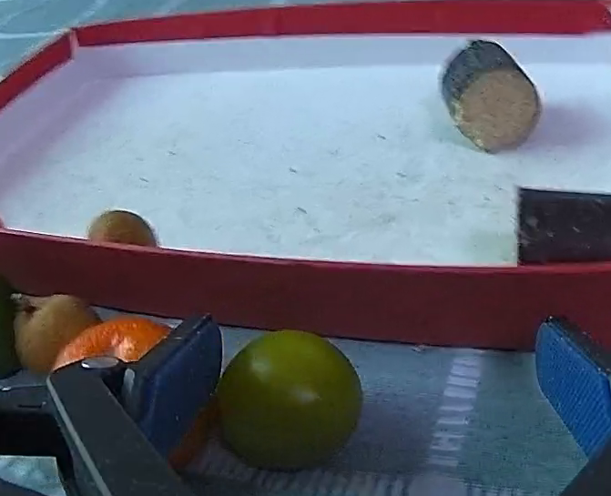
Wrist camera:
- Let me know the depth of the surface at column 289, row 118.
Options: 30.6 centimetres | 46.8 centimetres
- 30.6 centimetres
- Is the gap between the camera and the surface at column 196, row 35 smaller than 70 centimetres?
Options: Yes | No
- Yes
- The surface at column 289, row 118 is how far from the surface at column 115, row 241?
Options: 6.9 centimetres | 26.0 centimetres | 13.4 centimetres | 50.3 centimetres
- 13.4 centimetres
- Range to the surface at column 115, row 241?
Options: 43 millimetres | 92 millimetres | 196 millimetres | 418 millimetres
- 196 millimetres
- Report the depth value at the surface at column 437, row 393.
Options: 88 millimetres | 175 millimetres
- 175 millimetres
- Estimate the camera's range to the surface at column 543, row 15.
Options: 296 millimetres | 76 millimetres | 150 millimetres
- 296 millimetres
